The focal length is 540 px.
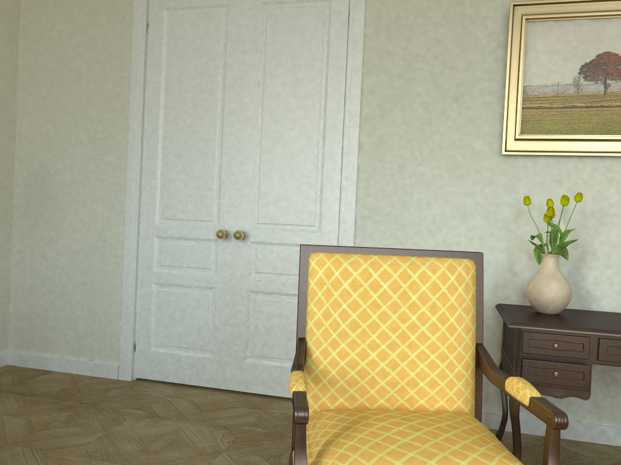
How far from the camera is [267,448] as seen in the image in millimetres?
2748

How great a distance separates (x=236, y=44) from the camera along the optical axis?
11.7 feet

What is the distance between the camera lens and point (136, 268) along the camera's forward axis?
3.75 meters

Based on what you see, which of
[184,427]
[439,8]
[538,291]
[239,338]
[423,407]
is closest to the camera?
[423,407]

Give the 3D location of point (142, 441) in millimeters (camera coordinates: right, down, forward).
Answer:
(-867, 1077, 2772)

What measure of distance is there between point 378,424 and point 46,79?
142 inches

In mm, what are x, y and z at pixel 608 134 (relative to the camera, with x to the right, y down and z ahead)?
(1670, -552, 3012)

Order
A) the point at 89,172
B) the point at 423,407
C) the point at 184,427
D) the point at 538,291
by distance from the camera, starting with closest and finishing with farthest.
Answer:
the point at 423,407, the point at 538,291, the point at 184,427, the point at 89,172

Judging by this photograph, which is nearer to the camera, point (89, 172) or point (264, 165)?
point (264, 165)

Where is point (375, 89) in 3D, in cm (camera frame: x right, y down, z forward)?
(40, -89, 334)

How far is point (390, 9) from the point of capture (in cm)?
331

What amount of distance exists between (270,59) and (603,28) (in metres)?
1.96

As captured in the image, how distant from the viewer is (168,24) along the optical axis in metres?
3.71

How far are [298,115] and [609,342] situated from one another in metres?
2.18

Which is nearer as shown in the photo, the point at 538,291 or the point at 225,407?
the point at 538,291

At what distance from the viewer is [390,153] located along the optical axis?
10.9ft

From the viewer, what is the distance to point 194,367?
3664 millimetres

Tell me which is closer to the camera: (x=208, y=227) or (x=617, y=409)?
(x=617, y=409)

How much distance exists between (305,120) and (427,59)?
32.8 inches

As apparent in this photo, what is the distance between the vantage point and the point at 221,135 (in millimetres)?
3617

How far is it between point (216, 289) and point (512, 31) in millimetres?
2426

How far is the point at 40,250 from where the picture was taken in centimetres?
396

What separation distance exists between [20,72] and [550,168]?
3.73 meters
